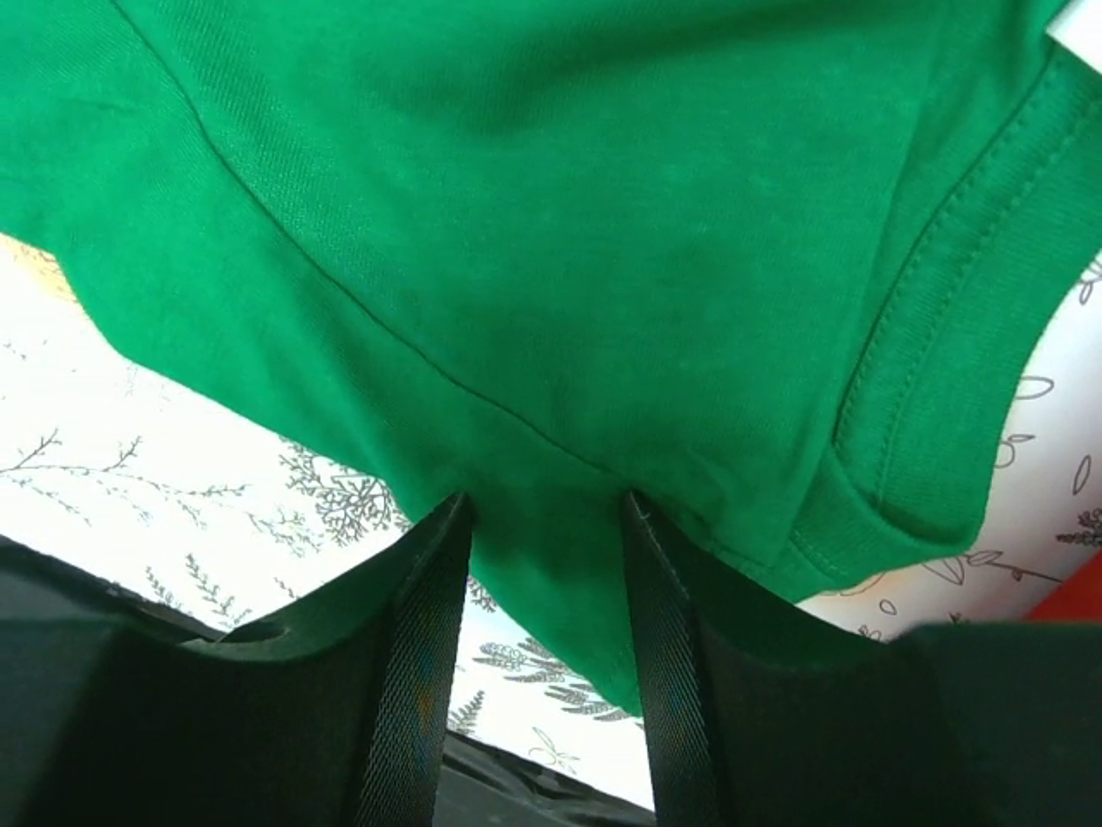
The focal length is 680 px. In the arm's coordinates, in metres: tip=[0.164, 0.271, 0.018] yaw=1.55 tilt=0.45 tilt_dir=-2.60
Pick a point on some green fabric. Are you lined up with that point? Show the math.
Green fabric: at (732, 259)
Going straight down, the gripper lands at: (547, 503)
Offset right in the image ≈ 0.033 m
Offset up in the image ≈ 0.057 m
Image right, in the arm's axes = (cos(yaw), sin(yaw)) = (cos(1.55), sin(1.55)) = (0.021, 1.000)
Image up, in the arm's axes = (-sin(yaw), cos(yaw)) = (-1.000, 0.021)
Move = offset right × image right + offset up × image up = 0.033 × (0.021, 1.000) + 0.057 × (-1.000, 0.021) = (-0.056, 0.034) m
Target = tip + move = (0.164, 0.271) + (-0.056, 0.034) = (0.108, 0.305) m
Distance to move = √((-0.056)² + 0.034²) = 0.066 m
Lined up (within 0.02 m)? 0.066 ≥ 0.02, so no
